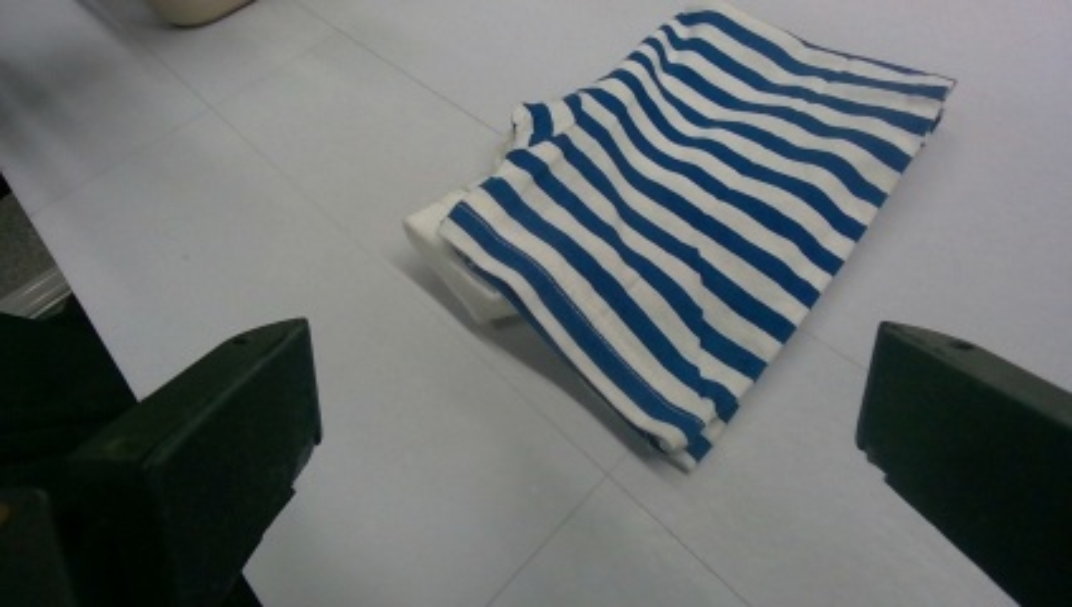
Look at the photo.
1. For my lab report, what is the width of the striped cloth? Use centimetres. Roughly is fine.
14 cm
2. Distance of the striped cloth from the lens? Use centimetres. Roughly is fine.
22 cm
